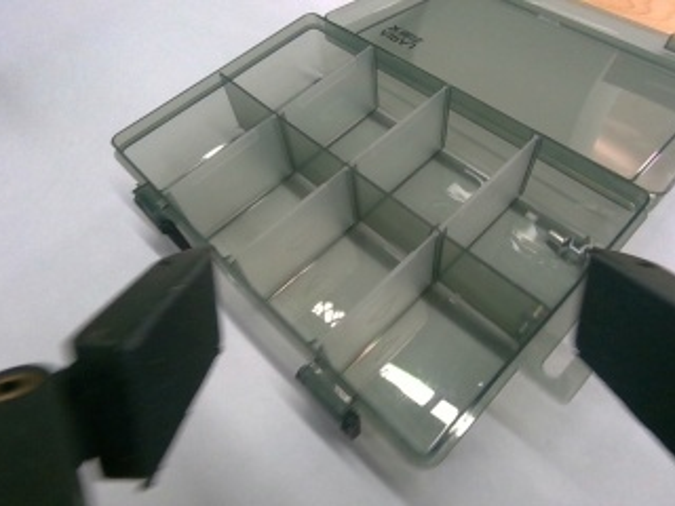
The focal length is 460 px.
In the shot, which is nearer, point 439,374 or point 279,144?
point 439,374

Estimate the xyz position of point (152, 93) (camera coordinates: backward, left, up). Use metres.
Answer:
(-0.297, 0.118, 0.102)

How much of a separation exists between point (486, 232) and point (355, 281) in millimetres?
65

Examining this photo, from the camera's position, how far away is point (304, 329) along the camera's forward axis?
0.199 metres

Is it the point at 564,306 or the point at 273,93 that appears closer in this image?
the point at 564,306

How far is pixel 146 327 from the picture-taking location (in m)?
0.068

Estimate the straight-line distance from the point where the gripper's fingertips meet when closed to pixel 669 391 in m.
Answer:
0.060

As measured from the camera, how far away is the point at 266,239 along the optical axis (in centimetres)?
17.9

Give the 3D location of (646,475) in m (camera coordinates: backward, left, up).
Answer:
(-0.157, -0.109, -0.079)

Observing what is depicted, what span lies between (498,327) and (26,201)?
25.9cm

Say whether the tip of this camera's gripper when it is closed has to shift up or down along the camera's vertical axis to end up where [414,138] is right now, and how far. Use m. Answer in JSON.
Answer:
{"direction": "up", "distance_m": 0.060}

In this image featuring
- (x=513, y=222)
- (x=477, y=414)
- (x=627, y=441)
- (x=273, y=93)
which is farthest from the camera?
(x=273, y=93)

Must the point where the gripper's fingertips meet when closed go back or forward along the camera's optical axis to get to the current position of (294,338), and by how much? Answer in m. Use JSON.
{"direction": "forward", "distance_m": 0.044}

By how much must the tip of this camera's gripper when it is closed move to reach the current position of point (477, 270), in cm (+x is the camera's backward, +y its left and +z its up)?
(-5.5, -3.9, 0.0)

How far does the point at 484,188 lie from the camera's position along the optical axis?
17.8 centimetres

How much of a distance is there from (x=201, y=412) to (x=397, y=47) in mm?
232

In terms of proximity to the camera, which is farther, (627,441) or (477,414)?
(627,441)

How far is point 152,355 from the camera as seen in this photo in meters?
0.069

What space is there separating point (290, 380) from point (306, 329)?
0.022 m

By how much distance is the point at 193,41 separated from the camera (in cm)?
32.1

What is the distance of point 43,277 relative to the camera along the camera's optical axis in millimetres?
233

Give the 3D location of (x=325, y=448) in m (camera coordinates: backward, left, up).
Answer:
(-0.175, 0.004, -0.074)

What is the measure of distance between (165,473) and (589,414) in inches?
6.41

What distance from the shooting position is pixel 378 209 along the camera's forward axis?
19.8cm

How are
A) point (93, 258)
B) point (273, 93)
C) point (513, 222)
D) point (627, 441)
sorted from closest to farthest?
point (627, 441)
point (513, 222)
point (93, 258)
point (273, 93)

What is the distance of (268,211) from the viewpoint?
0.235 m

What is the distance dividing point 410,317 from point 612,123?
6.12 inches
